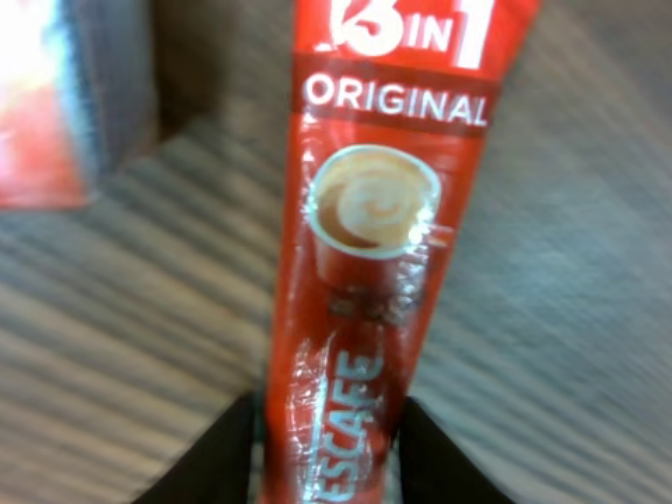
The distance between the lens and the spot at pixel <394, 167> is 6 centimetres.
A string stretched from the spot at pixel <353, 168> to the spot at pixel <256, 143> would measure 2 centimetres.
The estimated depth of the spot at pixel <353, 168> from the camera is 6 centimetres.
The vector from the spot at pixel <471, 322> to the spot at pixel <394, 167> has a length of 4 centimetres.
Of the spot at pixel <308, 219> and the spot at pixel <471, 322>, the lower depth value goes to the spot at pixel <308, 219>.
